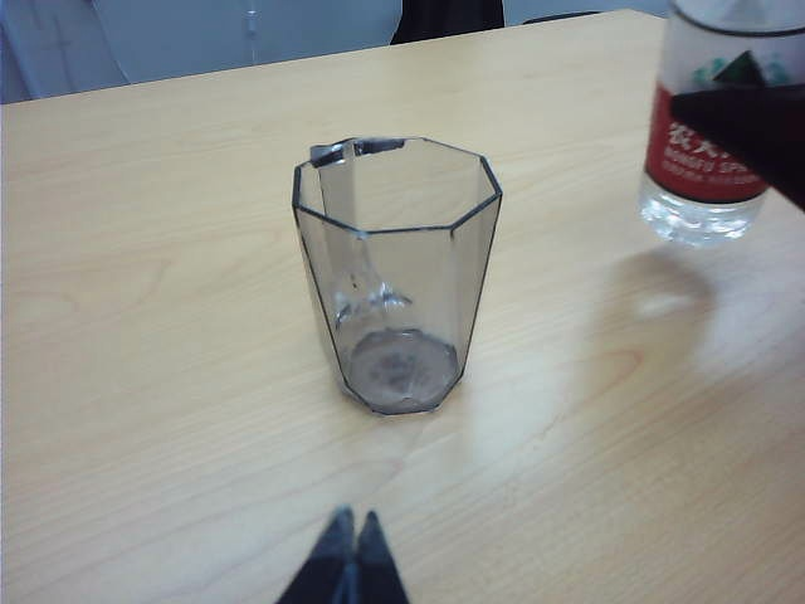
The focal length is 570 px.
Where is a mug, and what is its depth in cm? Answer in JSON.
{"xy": [396, 271], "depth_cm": 20.2}
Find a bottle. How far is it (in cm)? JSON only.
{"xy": [698, 208], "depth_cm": 29.8}
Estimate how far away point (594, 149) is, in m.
0.484
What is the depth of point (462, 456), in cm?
24.1
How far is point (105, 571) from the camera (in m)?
0.204
